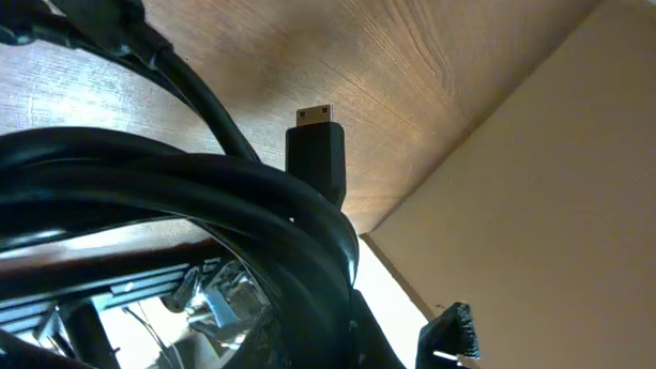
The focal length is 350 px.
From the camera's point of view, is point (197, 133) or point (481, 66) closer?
point (197, 133)

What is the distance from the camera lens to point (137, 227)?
0.30m

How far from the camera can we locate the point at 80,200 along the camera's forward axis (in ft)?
0.21

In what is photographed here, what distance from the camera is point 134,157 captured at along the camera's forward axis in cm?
7.3

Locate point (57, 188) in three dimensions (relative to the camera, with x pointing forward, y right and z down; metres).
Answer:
(0.061, -0.049, 0.001)

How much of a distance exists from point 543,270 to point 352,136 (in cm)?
64.4

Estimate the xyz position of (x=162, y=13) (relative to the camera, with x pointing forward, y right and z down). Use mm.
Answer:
(186, -90, -93)

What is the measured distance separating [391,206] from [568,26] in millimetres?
559

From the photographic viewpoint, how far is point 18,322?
0.886ft

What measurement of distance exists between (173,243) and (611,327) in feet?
2.91

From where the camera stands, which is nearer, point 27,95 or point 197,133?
point 27,95

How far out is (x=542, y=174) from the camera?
0.82 metres

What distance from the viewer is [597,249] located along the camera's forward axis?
0.76m

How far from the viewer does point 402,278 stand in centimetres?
96.0

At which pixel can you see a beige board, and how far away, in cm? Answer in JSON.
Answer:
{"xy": [560, 205], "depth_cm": 80.1}

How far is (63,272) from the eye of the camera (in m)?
0.28

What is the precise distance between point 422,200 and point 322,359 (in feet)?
3.01

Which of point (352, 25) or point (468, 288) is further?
point (468, 288)
